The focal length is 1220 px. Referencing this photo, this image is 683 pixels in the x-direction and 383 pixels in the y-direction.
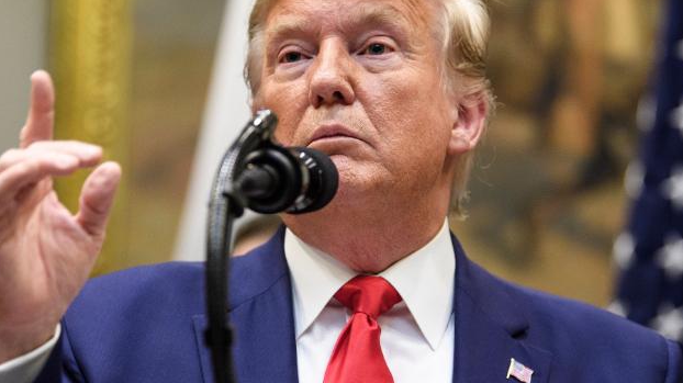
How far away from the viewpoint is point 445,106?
10.6ft

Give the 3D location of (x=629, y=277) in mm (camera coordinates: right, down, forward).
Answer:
(1208, 359, 5129)

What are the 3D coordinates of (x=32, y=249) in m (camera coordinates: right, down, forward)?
(-0.58, 0.11, 2.28)

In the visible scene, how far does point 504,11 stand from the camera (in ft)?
20.7

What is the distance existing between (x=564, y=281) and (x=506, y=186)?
1.89 feet

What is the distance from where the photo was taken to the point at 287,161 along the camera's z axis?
208cm

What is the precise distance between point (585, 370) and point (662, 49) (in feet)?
7.88

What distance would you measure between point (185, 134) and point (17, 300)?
4.85m

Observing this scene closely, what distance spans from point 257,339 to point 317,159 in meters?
0.81

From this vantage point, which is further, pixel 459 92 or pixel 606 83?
pixel 606 83

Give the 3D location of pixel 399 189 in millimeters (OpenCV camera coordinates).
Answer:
(144, -5, 3052)

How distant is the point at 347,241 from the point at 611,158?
3519 millimetres

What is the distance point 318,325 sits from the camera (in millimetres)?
2993

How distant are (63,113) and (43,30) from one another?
0.47 m

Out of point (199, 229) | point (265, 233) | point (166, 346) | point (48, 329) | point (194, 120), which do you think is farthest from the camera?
point (194, 120)

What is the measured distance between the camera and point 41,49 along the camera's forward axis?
21.7 ft

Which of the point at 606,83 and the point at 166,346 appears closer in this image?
the point at 166,346

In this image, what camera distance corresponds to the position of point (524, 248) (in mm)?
6367

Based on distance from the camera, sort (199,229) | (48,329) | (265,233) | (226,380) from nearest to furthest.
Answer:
(226,380) → (48,329) → (265,233) → (199,229)

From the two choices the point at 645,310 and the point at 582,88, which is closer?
the point at 645,310

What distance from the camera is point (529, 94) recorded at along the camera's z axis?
20.9 feet

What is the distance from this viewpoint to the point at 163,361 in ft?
9.32

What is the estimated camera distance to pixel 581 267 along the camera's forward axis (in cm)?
631
